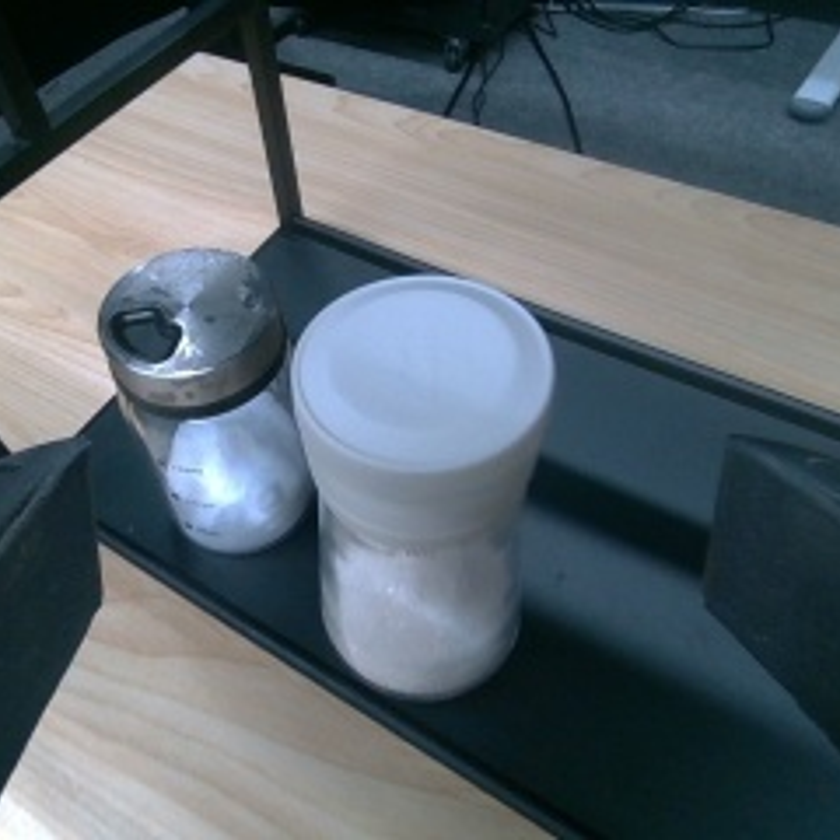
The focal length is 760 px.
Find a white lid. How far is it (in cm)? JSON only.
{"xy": [425, 365], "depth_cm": 16.0}
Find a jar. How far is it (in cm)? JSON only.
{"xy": [190, 334], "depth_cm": 21.7}
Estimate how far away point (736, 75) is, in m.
1.688
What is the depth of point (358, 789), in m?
0.250
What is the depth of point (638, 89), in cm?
169.6
